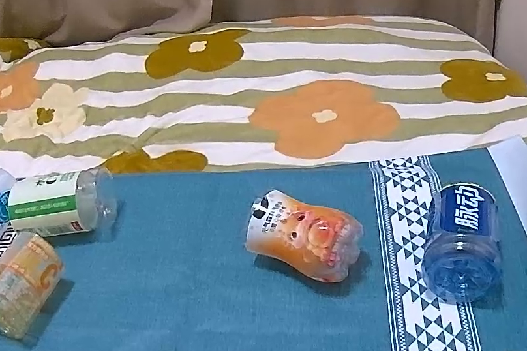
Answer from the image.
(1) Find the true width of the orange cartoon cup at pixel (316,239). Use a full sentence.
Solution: The orange cartoon cup at pixel (316,239) is roughly 0.052 m across.
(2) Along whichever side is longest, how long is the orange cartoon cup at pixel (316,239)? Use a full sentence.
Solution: At full length, the orange cartoon cup at pixel (316,239) measures close to 0.094 m.
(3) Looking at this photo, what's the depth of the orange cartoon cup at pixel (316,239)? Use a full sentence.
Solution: Seen from the camera, the orange cartoon cup at pixel (316,239) lies at a depth of 0.378 m.
